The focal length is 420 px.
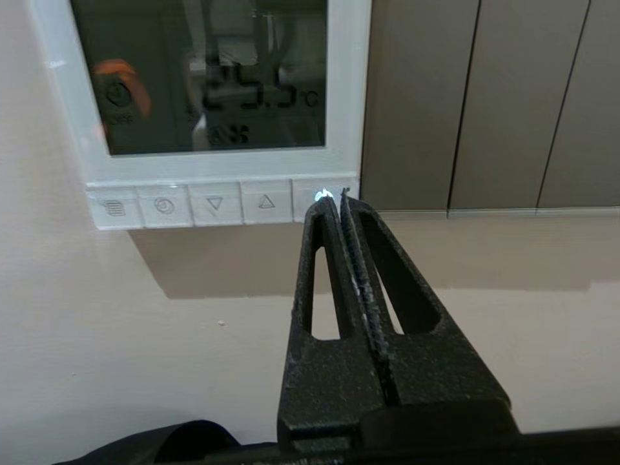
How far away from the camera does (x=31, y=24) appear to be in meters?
0.109

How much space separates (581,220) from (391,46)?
0.338ft

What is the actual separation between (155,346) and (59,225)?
0.066 metres

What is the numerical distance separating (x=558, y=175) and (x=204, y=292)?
12.7cm

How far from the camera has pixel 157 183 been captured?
0.119 meters

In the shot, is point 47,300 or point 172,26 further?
point 47,300

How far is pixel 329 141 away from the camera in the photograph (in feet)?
0.383

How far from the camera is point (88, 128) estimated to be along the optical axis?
10.9 cm

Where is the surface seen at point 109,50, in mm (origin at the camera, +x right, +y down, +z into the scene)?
(-50, -45, 100)

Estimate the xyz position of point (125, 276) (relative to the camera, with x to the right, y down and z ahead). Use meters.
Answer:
(-0.070, 0.017, 0.155)

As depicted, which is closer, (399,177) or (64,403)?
(399,177)

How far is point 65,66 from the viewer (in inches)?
3.96

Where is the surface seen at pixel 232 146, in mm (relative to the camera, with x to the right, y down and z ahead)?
(-22, -24, 115)

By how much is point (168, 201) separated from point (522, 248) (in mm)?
131

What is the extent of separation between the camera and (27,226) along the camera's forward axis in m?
0.140

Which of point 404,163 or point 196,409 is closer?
point 404,163

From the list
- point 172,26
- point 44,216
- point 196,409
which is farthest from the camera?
point 196,409

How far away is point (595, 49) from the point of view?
0.112 meters

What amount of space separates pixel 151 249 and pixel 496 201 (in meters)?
0.117

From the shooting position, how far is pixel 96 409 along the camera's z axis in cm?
19.4

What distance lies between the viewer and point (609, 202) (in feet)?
0.435

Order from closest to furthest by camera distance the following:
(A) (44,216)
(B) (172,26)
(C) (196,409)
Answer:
(B) (172,26) → (A) (44,216) → (C) (196,409)

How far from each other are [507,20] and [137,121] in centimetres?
9.8
